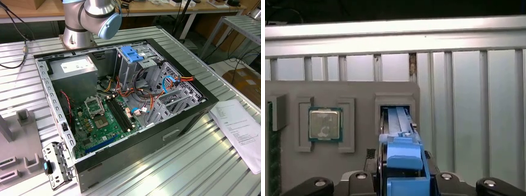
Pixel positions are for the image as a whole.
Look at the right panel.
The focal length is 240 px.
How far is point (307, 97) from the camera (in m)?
0.26
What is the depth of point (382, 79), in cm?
27.1
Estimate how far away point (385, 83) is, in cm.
26.6
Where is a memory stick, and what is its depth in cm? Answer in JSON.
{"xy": [273, 151], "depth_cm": 25.2}
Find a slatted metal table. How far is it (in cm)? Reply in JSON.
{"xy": [482, 100], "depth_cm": 27.0}
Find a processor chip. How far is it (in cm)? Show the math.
Pixel: (324, 124)
Endpoints: (308, 124), (342, 124)
Span in the image = 342 − 308 = 34 px
True span ≈ 3.6 cm
Distance = focal length × true span ÷ span in the image = 240 × 3.6 ÷ 34 = 25.4 cm
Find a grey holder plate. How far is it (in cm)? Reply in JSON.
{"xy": [356, 91], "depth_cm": 26.5}
